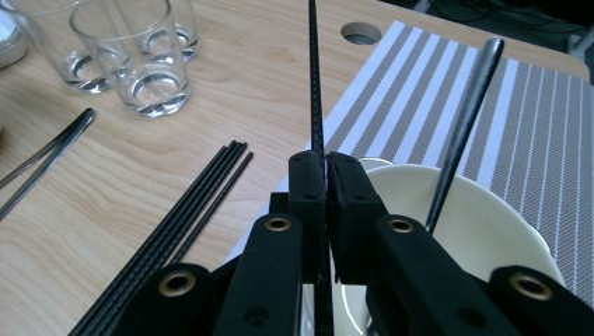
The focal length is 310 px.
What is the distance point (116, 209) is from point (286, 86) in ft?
0.62

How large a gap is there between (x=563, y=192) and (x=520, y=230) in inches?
5.68

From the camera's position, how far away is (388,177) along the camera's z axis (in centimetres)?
17.9

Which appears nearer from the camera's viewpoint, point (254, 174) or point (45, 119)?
point (254, 174)

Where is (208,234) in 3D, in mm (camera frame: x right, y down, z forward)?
(-64, 48, 220)

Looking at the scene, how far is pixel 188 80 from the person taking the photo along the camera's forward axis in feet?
0.96

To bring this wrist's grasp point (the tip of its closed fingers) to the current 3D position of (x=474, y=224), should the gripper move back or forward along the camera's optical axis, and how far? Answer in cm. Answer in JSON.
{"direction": "forward", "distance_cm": 5.7}

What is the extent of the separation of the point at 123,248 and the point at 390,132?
235mm

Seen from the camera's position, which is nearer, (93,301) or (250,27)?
(93,301)

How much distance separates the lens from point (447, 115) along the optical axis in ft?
0.96

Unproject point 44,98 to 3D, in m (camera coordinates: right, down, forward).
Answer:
(-0.246, -0.068, 0.295)

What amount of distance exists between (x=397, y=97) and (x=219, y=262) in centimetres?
22.7

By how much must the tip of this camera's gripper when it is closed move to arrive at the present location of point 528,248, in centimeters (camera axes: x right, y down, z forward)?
(10.3, 3.2, 3.3)

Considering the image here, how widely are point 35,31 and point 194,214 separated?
0.674ft

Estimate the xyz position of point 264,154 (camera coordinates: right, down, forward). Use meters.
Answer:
(-0.027, -0.011, 0.262)

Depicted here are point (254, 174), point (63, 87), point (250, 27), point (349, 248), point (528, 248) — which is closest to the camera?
point (349, 248)

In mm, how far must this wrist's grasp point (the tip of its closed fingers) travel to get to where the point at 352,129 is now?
178

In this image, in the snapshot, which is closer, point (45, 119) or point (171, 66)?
point (171, 66)

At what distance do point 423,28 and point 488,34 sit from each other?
0.08 m

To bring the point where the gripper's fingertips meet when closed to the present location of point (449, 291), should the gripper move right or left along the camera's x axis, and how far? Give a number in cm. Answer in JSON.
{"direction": "right", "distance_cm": 1.7}

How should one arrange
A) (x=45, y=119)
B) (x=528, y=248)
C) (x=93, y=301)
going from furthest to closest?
1. (x=45, y=119)
2. (x=93, y=301)
3. (x=528, y=248)

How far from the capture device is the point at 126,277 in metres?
0.20

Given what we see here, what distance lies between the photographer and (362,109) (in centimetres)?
29.4

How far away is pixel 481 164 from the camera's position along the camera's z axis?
26.1 cm

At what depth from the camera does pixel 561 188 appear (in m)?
0.25

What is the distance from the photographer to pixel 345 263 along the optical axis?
0.259ft

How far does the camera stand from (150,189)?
0.788 ft
